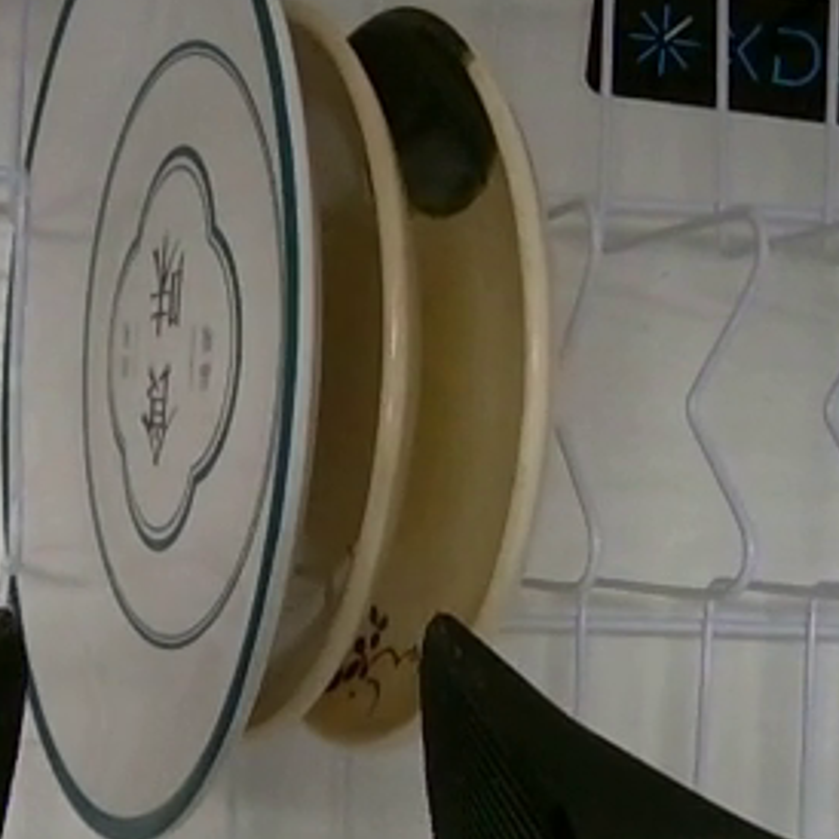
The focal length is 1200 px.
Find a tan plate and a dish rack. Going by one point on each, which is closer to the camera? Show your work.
Tan plate: pixel (365, 405), depth ≈ 19.1 cm
Dish rack: pixel (785, 543), depth ≈ 33.5 cm
Compare the depths: 19.1 < 33.5
Closer: tan plate
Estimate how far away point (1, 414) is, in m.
0.32
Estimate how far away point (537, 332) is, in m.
0.18
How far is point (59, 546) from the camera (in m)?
0.29
